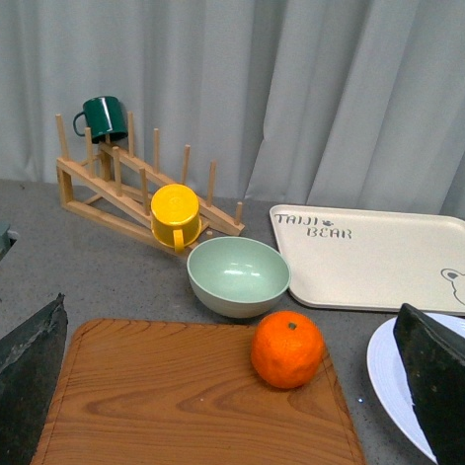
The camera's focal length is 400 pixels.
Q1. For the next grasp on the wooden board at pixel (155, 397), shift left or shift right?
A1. left

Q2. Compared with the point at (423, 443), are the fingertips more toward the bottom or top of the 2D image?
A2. top

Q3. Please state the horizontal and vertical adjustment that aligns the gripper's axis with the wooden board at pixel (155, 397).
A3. left by 4.6 cm and down by 27.1 cm

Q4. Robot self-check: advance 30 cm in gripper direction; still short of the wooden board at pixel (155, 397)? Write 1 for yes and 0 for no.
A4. 0

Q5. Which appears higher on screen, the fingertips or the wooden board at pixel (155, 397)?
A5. the fingertips

